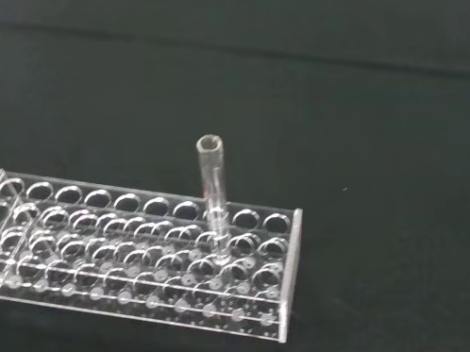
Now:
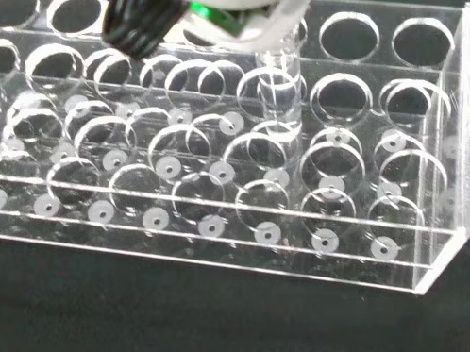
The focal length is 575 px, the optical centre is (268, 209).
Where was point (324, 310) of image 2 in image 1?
[234, 348]
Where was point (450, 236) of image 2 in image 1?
[280, 304]
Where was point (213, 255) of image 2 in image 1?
[181, 320]
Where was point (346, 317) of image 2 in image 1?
[245, 351]
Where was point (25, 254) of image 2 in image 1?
[84, 315]
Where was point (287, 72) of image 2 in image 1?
[221, 232]
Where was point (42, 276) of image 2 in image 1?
[93, 327]
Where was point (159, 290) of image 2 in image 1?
[152, 335]
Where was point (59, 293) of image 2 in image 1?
[101, 335]
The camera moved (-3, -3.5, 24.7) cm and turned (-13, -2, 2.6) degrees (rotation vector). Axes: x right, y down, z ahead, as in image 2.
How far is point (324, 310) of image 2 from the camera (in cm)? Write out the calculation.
Match in image 1: (234, 348)
Lens distortion: small
Corrected for the turn = (234, 348) rotated by (13, 2, -2.6) degrees = (258, 216)
Parallax in y = 216 - 310 = -94 px
Pixels from centre = 216 - 209 = 7 px
Depth = (focal length × move down - pixels from centre × move ahead) / parallax = (575 × (-3.5) - 7 × 24.7) / (-94) = (-2012.5 - 172.9) / (-94) = -2185.4 / (-94) = 23.2 cm
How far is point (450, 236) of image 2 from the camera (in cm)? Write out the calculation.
Match in image 1: (280, 304)
Lens distortion: small
Corrected for the turn = (280, 304) rotated by (13, 2, -2.6) degrees = (301, 172)
Parallax in x = 301 - 450 = -149 px
Pixels from centre = 301 - 268 = 33 px
Depth = (focal length × move right - pixels from centre × move ahead) / parallax = (575 × (-3) - 33 × 24.7) / (-149) = (-1725 - 815.1) / (-149) = -2540.1 / (-149) = 17.0 cm
